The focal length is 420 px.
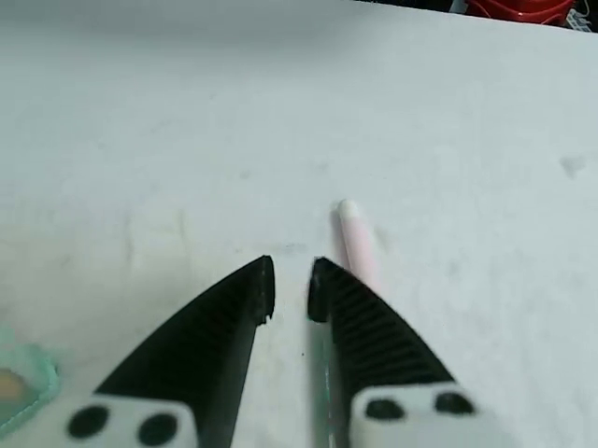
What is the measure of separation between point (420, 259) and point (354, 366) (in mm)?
210

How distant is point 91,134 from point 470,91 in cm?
34.9

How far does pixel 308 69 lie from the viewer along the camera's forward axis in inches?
16.31

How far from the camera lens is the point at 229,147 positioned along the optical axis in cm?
34.7

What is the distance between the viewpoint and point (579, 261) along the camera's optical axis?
1.021 ft

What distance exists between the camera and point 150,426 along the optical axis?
75 millimetres

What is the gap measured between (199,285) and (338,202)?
0.396 ft

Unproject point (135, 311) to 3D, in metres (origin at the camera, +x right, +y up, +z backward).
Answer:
(-0.106, -0.054, -0.261)

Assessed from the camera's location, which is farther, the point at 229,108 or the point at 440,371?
the point at 229,108

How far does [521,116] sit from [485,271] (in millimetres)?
188

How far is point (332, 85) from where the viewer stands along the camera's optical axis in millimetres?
404

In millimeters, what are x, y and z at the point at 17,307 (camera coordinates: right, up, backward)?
(-177, -51, -256)

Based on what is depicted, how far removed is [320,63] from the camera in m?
0.421

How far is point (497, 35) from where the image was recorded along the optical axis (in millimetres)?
483

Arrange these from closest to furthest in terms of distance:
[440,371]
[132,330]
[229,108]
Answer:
[440,371] < [132,330] < [229,108]

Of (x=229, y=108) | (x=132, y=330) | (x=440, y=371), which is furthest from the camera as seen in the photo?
(x=229, y=108)

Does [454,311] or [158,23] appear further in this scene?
[158,23]

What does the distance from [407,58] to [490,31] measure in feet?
0.410

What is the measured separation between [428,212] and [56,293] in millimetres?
263

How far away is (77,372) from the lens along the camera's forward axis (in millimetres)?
237

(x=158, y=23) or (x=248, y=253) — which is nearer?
(x=248, y=253)

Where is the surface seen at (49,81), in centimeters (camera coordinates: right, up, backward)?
(-22.8, 12.6, -37.2)

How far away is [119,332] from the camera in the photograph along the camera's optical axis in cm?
25.2
